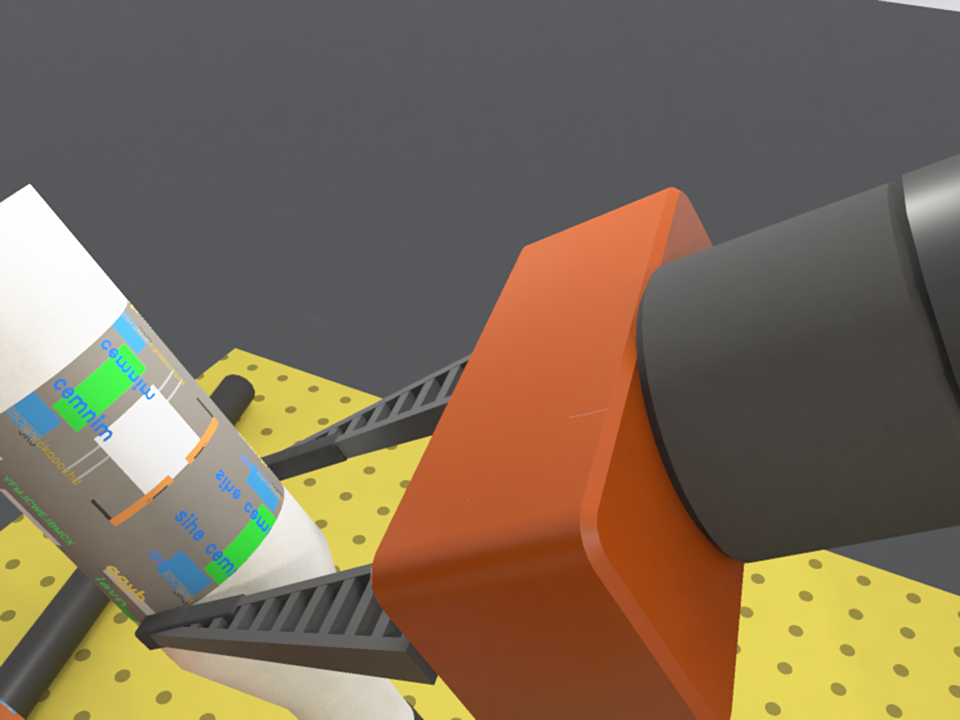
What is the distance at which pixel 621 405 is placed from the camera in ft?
0.590

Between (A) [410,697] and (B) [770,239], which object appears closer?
(B) [770,239]

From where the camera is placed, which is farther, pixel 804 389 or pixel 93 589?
pixel 93 589

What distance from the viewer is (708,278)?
188 mm

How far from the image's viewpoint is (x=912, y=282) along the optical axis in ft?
0.532

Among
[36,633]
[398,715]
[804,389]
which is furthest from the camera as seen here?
[36,633]

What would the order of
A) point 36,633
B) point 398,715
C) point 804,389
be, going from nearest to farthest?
point 804,389 → point 398,715 → point 36,633

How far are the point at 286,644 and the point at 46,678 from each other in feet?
0.995

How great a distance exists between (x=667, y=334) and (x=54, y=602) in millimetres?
414

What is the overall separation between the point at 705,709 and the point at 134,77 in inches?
126.14

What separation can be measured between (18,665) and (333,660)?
31.4 cm

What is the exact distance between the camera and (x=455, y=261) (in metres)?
2.101

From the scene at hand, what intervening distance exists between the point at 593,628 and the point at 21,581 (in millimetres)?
466

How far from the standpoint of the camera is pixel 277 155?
254.5 cm

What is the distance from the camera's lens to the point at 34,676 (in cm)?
45.5

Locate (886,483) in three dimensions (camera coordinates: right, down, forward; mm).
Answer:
(72, 22, 169)

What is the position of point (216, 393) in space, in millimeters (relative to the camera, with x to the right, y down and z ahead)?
(-175, 22, 631)

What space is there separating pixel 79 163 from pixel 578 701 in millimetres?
2595

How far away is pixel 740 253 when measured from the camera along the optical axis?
189 mm

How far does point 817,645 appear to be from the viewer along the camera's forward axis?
0.509 m

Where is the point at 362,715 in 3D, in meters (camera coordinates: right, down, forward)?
(-0.039, 0.118, 0.316)

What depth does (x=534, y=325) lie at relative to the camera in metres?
0.225

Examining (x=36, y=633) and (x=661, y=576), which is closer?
(x=661, y=576)
